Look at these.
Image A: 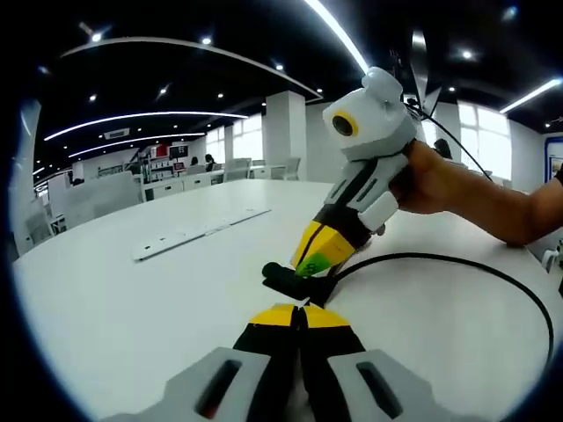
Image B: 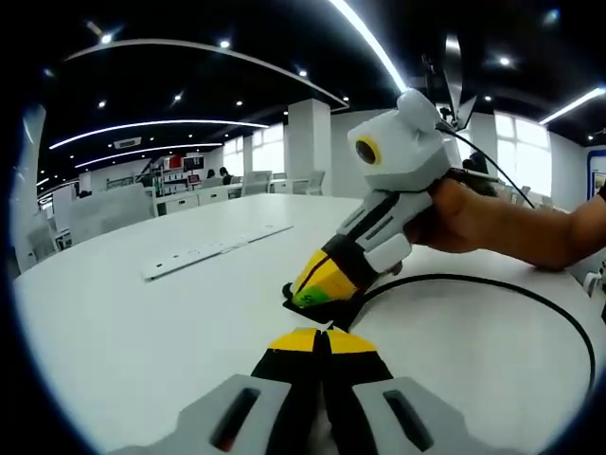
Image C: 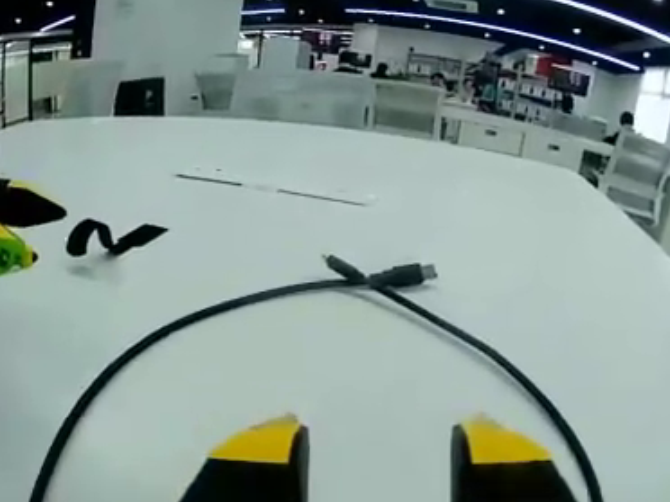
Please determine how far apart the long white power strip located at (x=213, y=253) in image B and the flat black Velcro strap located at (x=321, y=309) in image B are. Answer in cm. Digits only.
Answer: 19.6
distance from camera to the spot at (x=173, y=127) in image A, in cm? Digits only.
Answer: 497.4
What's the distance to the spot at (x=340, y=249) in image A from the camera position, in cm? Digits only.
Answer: 13.8
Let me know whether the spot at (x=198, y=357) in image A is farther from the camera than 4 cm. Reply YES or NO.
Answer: YES
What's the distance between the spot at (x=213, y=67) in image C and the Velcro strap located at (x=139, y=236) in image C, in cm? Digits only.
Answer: 251.5
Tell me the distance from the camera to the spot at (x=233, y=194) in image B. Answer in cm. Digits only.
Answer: 242.3
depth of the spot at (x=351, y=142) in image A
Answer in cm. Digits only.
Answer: 14.8
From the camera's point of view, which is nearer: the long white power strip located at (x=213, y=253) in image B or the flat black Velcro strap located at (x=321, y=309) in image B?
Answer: flat black Velcro strap
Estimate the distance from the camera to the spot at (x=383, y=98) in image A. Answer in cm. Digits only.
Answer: 11.5
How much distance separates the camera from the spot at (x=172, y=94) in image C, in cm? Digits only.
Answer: 254.9
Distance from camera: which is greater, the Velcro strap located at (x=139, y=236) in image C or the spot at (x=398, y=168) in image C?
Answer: spot at (x=398, y=168) in image C
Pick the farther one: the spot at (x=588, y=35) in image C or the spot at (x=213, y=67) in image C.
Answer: spot at (x=588, y=35) in image C
